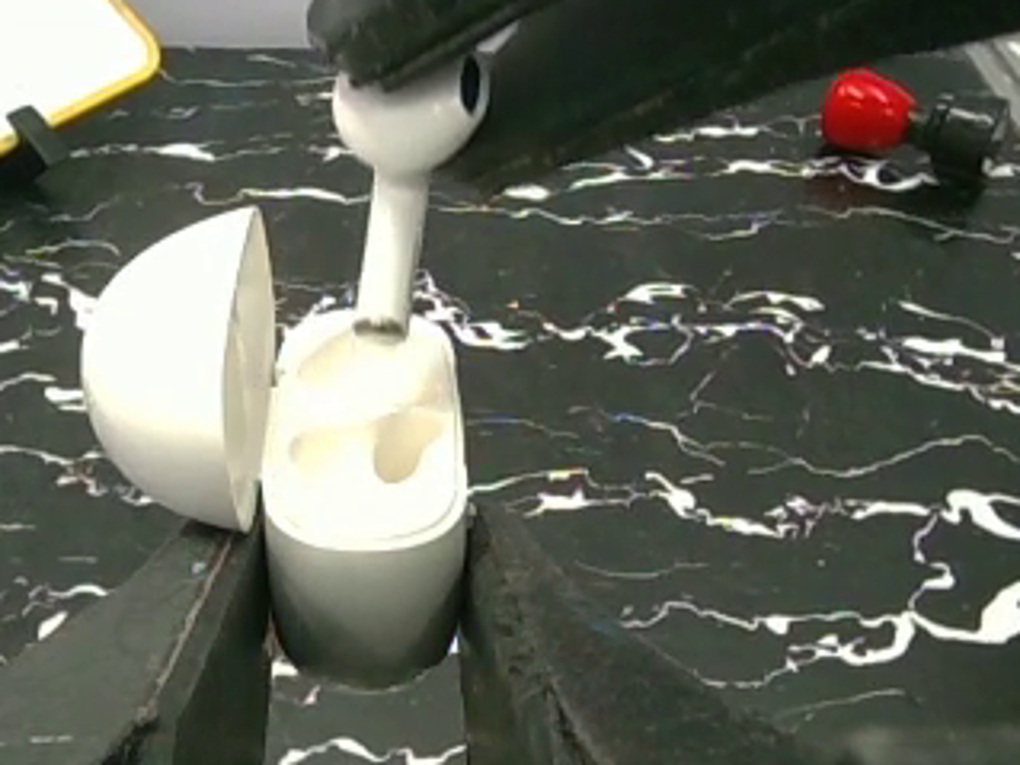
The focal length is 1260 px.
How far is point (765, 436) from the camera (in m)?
0.447
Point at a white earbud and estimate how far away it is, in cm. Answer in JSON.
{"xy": [407, 129], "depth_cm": 12.7}
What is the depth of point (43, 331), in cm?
49.5
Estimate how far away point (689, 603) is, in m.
0.389
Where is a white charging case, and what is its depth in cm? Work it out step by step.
Position in the image: (327, 440)
Edge pixels: (147, 251), (455, 593)
Size in the image = √((455 − 147)² + (593 − 251)²) = 460 px
True size ≈ 4.7 cm
Depth = focal length × true size / size in the image = 1260 × 4.7 / 460 = 12.9 cm
